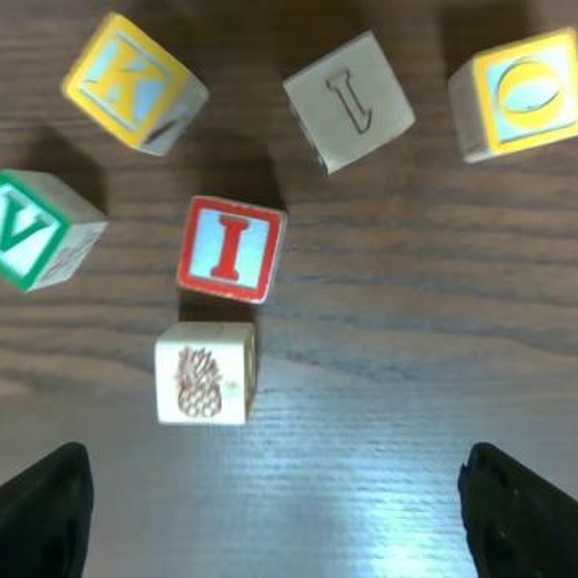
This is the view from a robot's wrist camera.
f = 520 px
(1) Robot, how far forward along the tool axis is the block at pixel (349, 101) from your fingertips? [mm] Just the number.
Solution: 95
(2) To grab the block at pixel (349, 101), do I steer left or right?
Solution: right
